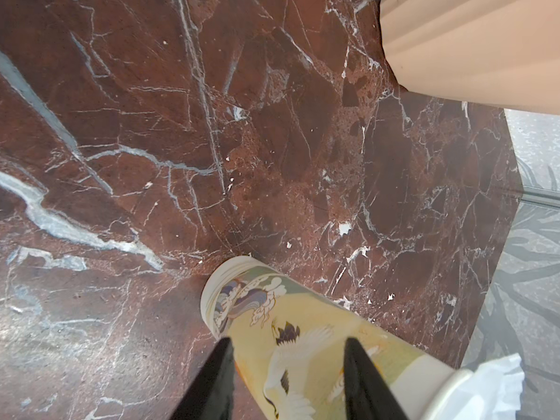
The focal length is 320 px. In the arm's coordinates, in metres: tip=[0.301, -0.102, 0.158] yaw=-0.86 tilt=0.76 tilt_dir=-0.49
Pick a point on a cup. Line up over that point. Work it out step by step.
Cup: at (288, 331)
Where the gripper would land: (136, 220)
Error right in the picture ≈ 0.046 m
Error up in the picture ≈ -0.046 m
Picture right, in the arm's axes = (cos(yaw), sin(yaw)) = (cos(-0.86), sin(-0.86)) = (0.652, -0.758)
Picture up, in the arm's axes = (-sin(yaw), cos(yaw)) = (0.758, 0.652)
Move = error right × picture right + error up × picture up = 0.046 × (0.652, -0.758) + (-0.046) × (0.758, 0.652) = (-0.005, -0.065) m
Target = tip + move = (0.301, -0.102) + (-0.005, -0.065) = (0.296, -0.167) m
Distance to move = √((-0.005)² + (-0.065)²) = 0.065 m
Lined up to begin with (within 0.02 m)? 0.065 ≥ 0.02, so no
